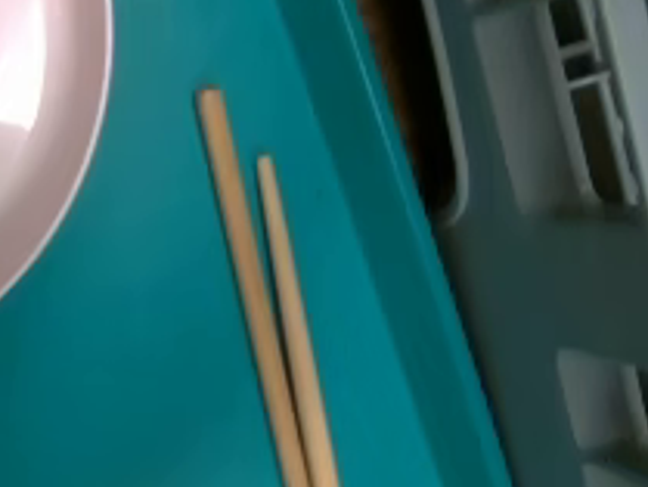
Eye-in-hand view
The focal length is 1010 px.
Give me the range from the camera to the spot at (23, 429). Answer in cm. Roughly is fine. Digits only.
27

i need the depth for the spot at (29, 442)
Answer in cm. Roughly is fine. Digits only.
27

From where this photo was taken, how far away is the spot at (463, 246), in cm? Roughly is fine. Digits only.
29

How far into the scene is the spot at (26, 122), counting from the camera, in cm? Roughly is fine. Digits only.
26

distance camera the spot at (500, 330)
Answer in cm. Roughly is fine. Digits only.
29

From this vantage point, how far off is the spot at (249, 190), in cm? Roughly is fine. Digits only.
29

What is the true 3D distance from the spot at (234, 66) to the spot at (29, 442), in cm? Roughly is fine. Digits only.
12

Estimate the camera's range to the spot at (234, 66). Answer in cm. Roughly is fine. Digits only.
28

